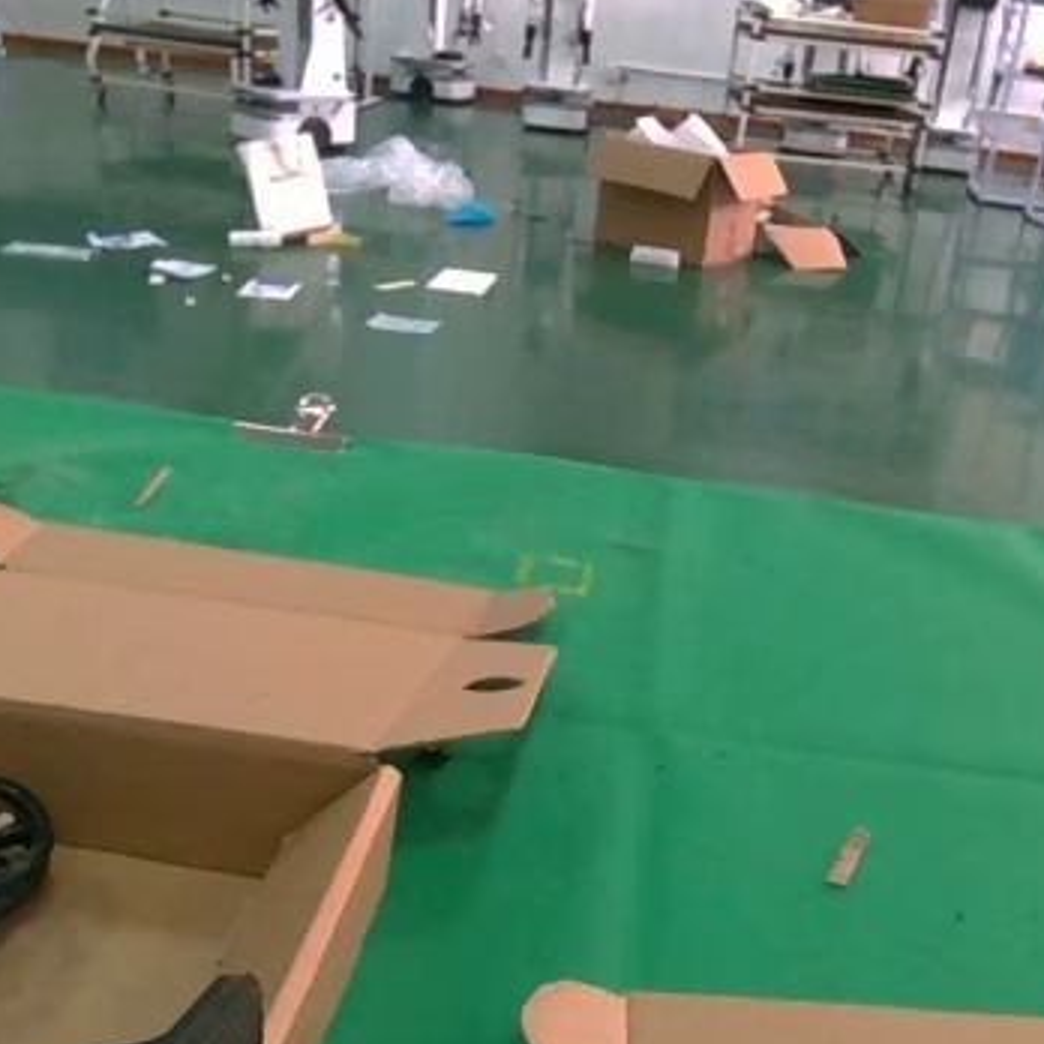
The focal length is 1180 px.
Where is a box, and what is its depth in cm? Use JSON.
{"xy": [670, 199], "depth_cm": 403.2}
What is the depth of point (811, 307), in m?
3.83
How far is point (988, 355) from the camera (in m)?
3.62
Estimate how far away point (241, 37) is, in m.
5.33
